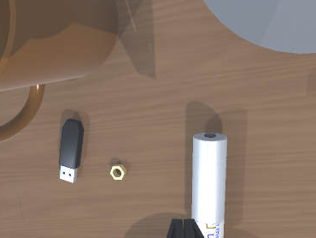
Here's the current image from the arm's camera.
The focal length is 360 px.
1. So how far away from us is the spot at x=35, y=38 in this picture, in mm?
160 mm, roughly.
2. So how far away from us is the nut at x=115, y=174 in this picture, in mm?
258 mm, roughly.
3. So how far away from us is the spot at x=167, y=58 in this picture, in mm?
231 mm, roughly.
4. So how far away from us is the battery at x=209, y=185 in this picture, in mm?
217 mm, roughly.
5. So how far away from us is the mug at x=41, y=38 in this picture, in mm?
164 mm, roughly.
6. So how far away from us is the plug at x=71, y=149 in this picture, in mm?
258 mm, roughly.
